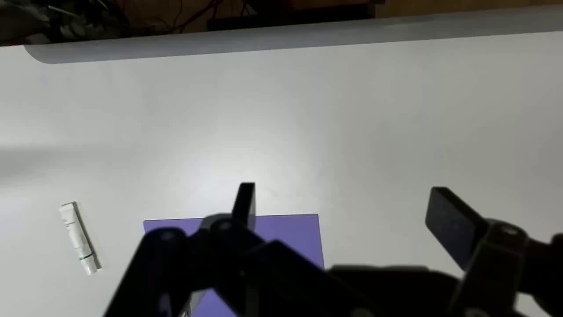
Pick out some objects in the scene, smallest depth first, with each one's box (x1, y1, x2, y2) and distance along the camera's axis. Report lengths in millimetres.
1. purple square mat: [143, 214, 324, 317]; 554 mm
2. white marker: [59, 202, 98, 275]; 616 mm

